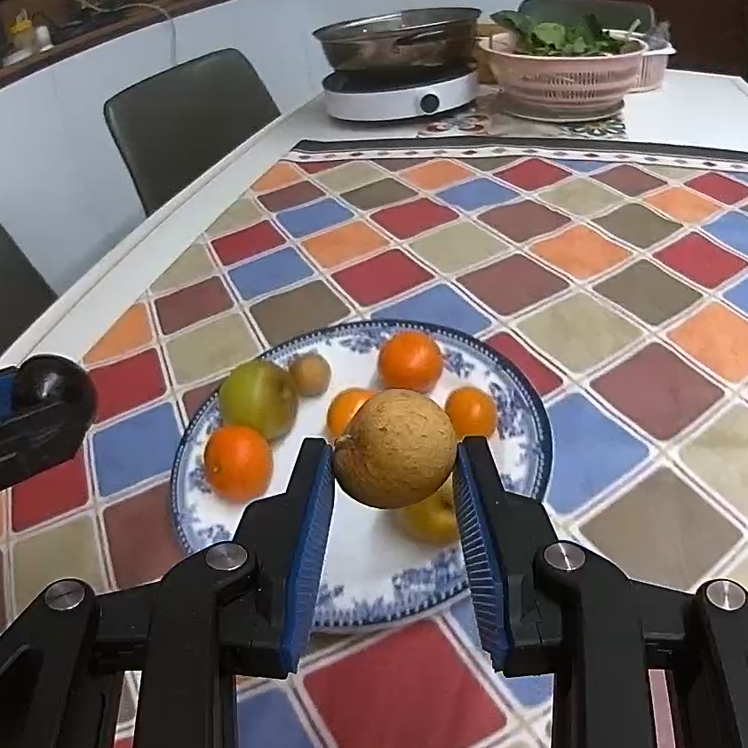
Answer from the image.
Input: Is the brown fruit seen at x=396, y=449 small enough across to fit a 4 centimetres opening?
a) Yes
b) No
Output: a) Yes
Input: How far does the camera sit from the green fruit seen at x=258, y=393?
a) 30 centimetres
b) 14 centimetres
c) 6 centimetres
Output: a) 30 centimetres
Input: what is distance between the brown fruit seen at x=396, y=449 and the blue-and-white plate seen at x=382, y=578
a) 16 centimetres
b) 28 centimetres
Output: a) 16 centimetres
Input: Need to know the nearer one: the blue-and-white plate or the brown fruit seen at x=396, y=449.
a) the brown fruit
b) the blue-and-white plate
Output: a) the brown fruit
